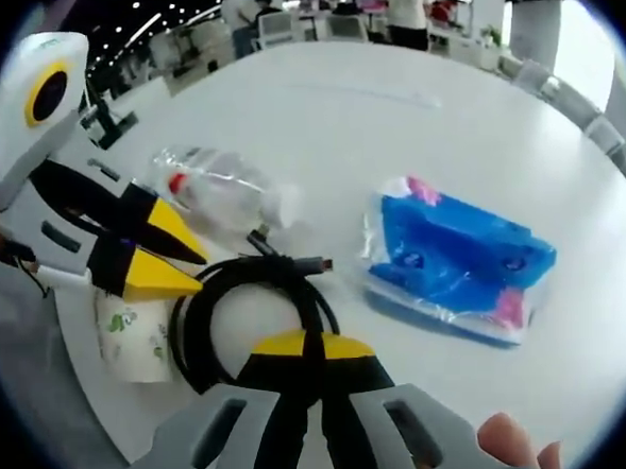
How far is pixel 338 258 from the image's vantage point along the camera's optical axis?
0.16m

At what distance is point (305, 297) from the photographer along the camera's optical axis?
13.7 centimetres

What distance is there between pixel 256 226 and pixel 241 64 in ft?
2.57

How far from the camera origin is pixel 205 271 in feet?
0.50

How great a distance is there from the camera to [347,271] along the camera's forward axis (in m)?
0.15

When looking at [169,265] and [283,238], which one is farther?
[283,238]

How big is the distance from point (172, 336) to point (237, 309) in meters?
0.06

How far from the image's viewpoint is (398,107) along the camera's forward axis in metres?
0.27

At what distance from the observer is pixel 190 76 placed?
333.4 centimetres

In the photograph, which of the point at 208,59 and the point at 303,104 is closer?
the point at 303,104

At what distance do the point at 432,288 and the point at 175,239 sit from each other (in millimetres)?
154

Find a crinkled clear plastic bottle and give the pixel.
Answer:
(218, 196)

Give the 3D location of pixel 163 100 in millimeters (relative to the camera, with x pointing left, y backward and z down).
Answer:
(1335, -1415, -1202)

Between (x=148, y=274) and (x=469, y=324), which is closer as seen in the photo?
(x=148, y=274)

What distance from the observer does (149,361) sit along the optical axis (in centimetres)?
9.9

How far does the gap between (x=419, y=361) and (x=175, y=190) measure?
219mm

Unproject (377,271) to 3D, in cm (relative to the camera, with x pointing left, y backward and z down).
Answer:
(-3.8, -12.6, 2.1)

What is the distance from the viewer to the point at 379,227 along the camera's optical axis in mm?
137
